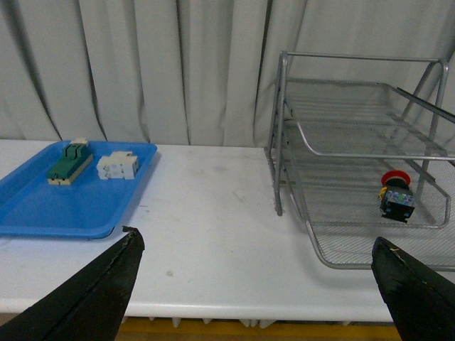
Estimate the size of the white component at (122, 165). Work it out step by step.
Real size ~ 8.7 cm
Edges: (97, 165), (138, 165)
Size in the image = 138 - 97 = 41 px
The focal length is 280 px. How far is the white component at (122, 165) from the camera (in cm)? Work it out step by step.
Depth = focal length * real size / size in the image = 280 * 8.7 / 41 = 59.4 cm
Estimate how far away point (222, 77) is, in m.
0.66
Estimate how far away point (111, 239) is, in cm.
46.2
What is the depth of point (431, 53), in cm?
61.6
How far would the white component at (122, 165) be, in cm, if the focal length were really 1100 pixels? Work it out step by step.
Depth = focal length * real size / size in the image = 1100 * 8.7 / 41 = 233.4 cm
